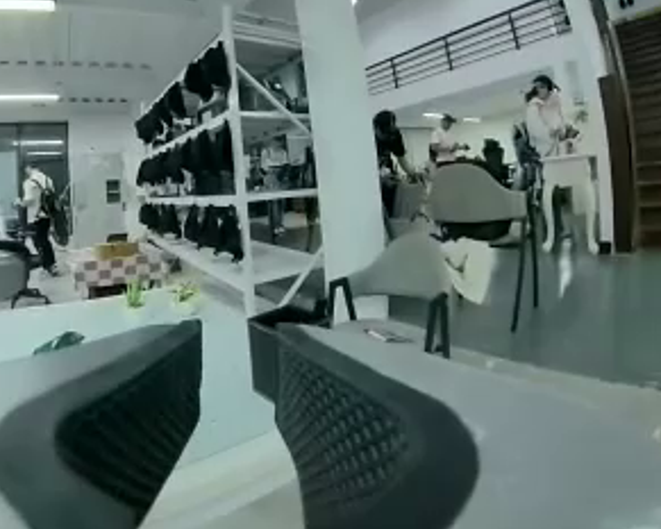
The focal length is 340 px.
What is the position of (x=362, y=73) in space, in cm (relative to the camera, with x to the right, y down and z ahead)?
(19.9, -93.7, 157.8)

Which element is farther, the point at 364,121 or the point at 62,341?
the point at 364,121

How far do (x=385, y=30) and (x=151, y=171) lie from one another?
589.6 cm

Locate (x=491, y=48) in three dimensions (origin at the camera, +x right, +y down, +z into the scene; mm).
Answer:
(2692, -3107, 4628)

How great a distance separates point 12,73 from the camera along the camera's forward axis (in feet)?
8.244

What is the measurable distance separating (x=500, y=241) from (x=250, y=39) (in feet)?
5.086

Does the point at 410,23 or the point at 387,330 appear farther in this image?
the point at 410,23

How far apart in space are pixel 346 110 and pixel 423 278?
84.0cm

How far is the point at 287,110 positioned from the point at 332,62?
0.331m

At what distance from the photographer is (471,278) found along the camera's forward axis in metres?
1.708

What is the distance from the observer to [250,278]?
1583mm

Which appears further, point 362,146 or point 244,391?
point 362,146

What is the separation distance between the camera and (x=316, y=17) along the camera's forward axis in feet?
4.699

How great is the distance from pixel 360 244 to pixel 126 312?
118.8 cm

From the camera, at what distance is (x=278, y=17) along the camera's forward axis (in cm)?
458.1

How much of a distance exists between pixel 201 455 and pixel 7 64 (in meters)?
4.839

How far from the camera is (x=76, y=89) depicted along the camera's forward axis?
10.683 ft

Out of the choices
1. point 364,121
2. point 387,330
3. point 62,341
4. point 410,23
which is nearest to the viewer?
point 62,341

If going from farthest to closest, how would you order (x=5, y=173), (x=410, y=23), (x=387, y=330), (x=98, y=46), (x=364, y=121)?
(x=410, y=23) > (x=5, y=173) > (x=98, y=46) > (x=364, y=121) > (x=387, y=330)

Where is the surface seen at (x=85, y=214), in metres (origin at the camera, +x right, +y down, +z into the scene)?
(-3.555, -0.565, 4.197)

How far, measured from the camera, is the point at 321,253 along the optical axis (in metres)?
1.842

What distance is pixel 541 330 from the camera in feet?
5.269

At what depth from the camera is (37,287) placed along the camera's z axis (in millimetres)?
3047
